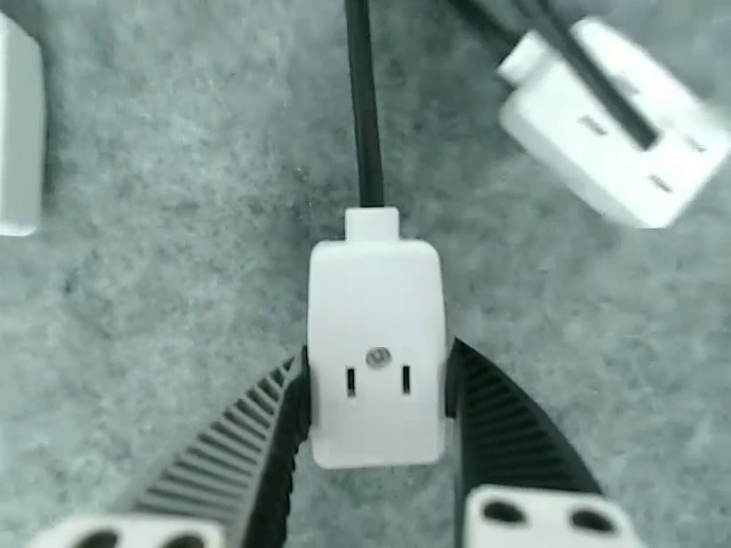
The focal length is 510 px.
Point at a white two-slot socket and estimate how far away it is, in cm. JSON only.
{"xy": [377, 324], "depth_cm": 11.2}
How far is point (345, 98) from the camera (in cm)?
13.5
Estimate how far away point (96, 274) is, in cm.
13.8
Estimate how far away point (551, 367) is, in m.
0.152
